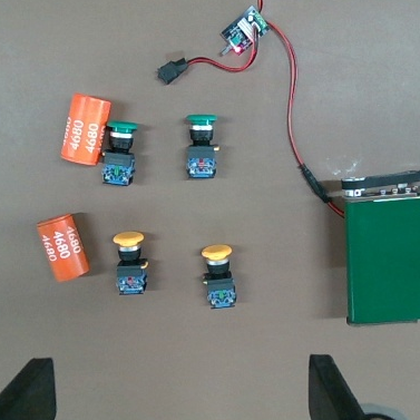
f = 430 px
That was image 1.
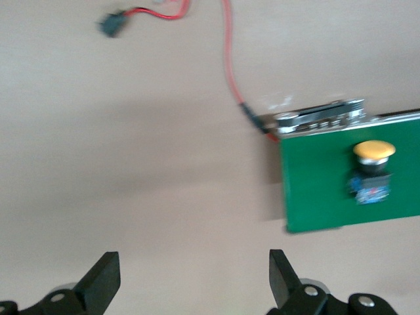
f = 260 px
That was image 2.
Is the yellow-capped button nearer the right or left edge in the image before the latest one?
left

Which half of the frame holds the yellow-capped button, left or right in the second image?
right

